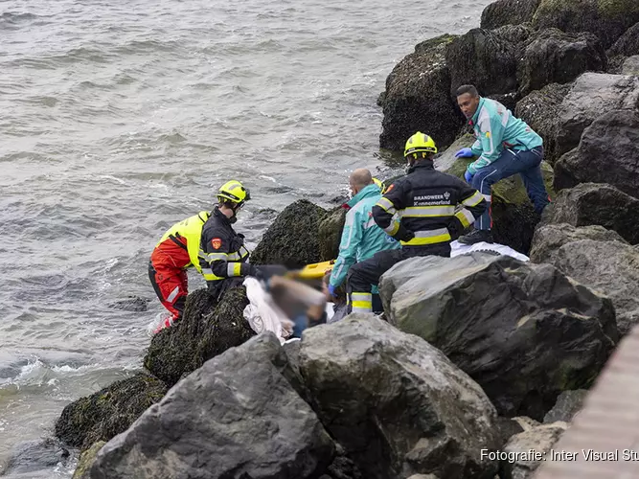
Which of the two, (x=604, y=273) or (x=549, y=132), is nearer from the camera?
(x=604, y=273)

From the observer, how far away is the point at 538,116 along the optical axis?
13.1m

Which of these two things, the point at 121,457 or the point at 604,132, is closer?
the point at 121,457

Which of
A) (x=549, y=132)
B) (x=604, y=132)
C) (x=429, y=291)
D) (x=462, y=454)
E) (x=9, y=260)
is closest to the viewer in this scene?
(x=462, y=454)

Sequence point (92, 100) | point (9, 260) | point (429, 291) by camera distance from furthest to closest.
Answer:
1. point (92, 100)
2. point (9, 260)
3. point (429, 291)

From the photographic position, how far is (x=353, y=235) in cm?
913

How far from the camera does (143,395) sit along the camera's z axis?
8730mm

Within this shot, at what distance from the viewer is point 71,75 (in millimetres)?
24936

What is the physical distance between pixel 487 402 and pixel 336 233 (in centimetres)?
522

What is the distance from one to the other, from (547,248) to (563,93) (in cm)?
588

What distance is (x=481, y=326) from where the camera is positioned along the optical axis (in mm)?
6429

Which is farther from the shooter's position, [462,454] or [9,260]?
[9,260]

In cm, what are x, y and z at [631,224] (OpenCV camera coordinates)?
(318, -15, 935)

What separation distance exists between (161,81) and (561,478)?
24057mm

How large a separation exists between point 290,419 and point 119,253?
33.1ft

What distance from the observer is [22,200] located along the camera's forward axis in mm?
17079

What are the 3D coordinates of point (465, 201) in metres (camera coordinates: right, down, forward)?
(1.39, -0.36, 8.75)

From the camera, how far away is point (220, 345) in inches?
368

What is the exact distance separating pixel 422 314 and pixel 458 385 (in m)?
0.88

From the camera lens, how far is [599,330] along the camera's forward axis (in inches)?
251

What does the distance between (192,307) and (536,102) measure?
6.21m

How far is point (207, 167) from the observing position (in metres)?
18.9

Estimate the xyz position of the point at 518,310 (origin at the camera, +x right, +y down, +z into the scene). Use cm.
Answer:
(140, 50, 643)
